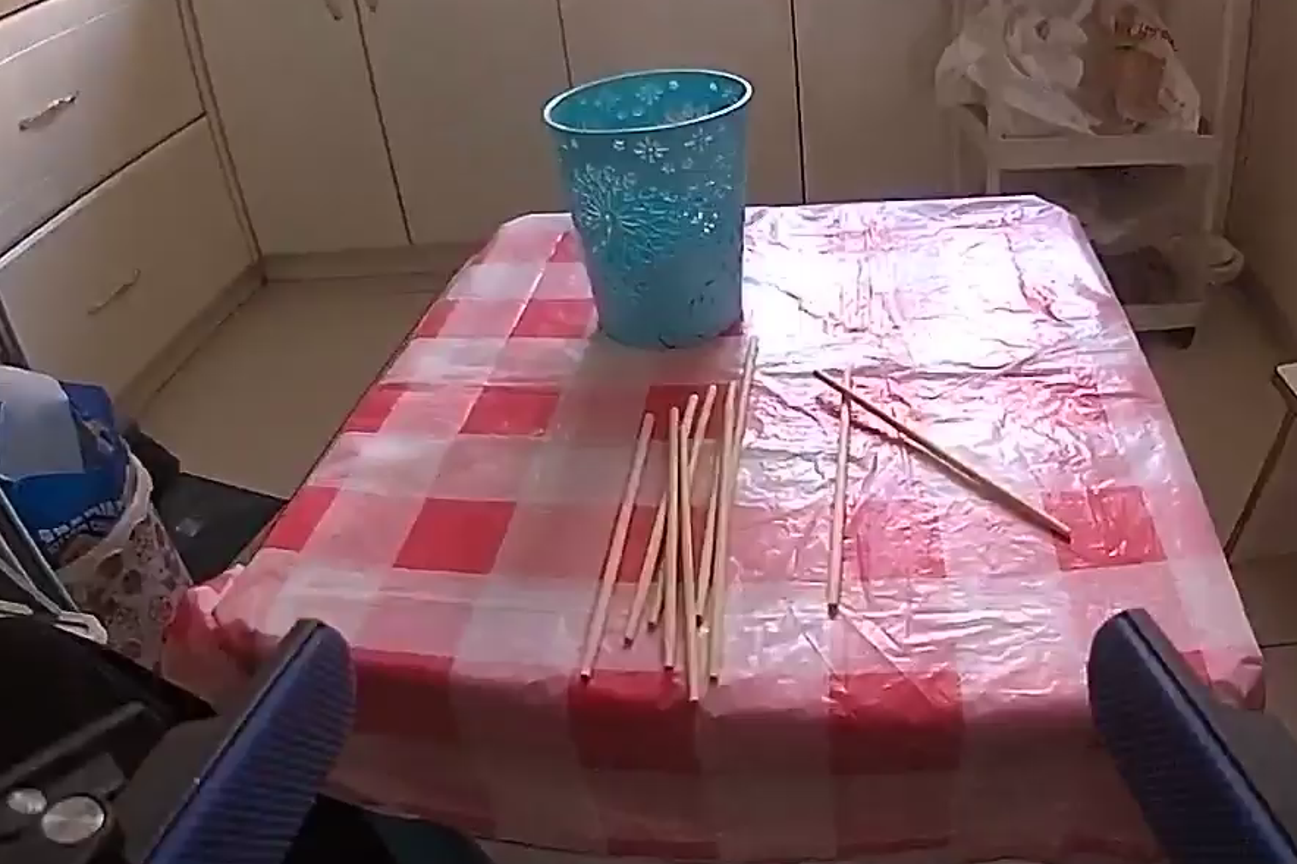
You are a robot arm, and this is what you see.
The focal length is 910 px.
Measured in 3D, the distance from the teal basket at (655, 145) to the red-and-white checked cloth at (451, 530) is 0.247 m.
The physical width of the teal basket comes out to 0.110 m.
